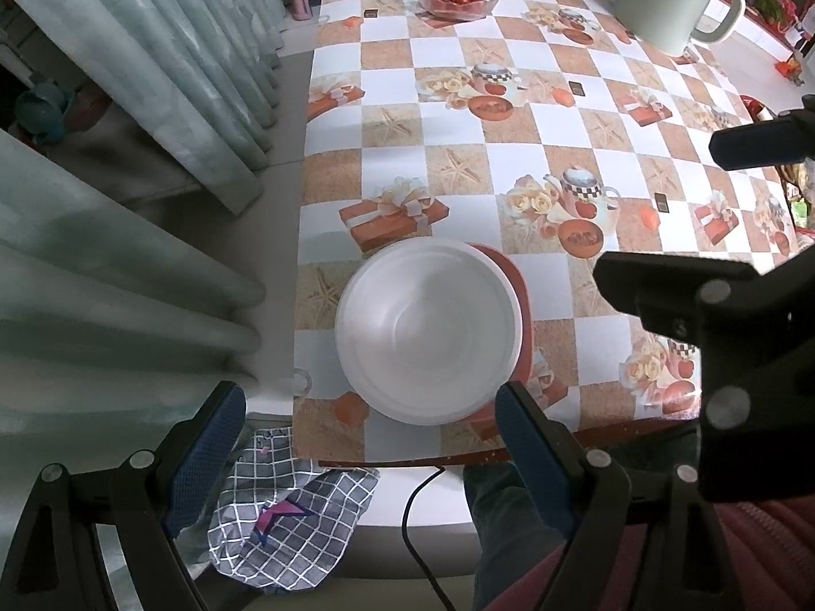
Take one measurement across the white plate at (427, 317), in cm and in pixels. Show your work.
Actual size: about 14.3 cm
Opposite edges: (428, 237), (428, 424)
Apparent size = 424 - 237 = 187 px
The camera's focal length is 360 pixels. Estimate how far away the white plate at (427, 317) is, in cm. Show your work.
Distance from the camera = focal length * actual size / apparent size = 360 * 14.3 / 187 = 27.5 cm
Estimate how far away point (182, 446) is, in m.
0.071
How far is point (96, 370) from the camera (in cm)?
40.5
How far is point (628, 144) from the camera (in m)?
0.300
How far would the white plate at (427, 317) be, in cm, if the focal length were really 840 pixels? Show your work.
Distance from the camera = focal length * actual size / apparent size = 840 * 14.3 / 187 = 64.2 cm
